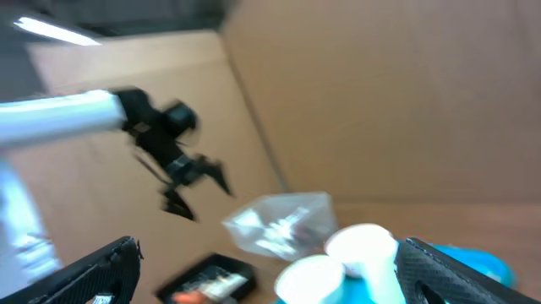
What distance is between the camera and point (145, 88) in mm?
880

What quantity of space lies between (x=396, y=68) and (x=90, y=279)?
66.1 centimetres

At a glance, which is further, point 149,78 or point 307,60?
point 149,78

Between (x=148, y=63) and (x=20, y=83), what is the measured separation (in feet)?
3.924

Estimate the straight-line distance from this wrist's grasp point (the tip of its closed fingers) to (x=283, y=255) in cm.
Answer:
61.6

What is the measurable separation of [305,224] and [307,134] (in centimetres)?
32.6

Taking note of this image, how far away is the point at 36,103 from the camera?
1.298 ft

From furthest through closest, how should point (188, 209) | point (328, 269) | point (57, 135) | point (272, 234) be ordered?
point (272, 234), point (188, 209), point (328, 269), point (57, 135)

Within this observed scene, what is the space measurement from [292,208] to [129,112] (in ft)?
1.735

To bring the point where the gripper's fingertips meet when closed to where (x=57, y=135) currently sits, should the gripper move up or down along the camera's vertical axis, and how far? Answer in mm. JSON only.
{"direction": "up", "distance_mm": 58}

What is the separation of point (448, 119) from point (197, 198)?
29.91 inches

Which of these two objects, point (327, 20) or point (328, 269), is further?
point (327, 20)

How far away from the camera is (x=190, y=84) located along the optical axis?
961mm

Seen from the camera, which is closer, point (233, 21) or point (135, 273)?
point (135, 273)

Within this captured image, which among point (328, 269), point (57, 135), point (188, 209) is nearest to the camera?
point (57, 135)

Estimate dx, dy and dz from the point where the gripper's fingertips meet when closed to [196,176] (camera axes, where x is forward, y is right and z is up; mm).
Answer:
(417, -133, -12)

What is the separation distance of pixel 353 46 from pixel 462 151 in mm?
335

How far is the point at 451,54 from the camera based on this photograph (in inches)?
20.29

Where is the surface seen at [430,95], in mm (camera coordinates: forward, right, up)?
(570, 340, 117)

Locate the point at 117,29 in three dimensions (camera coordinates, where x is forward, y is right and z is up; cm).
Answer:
(199.7, -110.3, 89.6)

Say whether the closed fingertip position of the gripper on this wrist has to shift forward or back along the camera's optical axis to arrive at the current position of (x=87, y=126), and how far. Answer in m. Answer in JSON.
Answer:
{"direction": "forward", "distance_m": 0.336}

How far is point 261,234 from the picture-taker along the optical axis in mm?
710

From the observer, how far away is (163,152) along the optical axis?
0.502 meters

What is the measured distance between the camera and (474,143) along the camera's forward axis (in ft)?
1.775

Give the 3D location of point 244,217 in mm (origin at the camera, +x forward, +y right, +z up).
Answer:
(902, -77, -219)

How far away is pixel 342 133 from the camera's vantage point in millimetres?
777

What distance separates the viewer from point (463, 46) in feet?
1.634
